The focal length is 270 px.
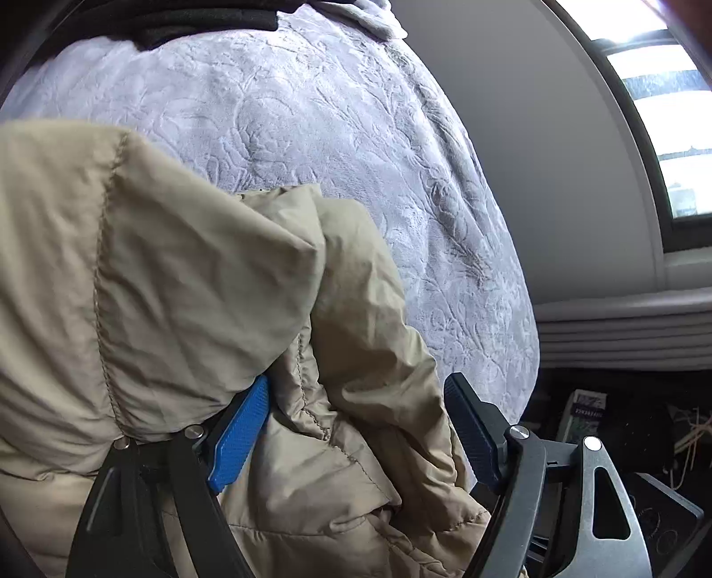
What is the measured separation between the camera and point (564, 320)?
594mm

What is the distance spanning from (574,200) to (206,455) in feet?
2.511

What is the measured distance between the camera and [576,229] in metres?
0.515

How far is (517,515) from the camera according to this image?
3.7 cm

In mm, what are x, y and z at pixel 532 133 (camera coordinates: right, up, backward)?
(427, 414, -477)

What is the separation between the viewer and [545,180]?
518mm

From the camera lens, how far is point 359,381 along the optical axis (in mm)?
102

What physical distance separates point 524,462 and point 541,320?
761 mm

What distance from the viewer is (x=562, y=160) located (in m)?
0.457

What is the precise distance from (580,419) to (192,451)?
840mm

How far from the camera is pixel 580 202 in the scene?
47.3 centimetres

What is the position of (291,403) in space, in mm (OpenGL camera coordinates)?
(-24, -36, -91)

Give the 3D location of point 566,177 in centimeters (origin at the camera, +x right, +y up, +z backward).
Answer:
(50.0, 30.0, -47.0)

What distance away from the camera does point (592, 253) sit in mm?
504

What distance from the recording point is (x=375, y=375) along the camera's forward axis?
10.1 cm

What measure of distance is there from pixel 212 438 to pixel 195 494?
0.067 feet
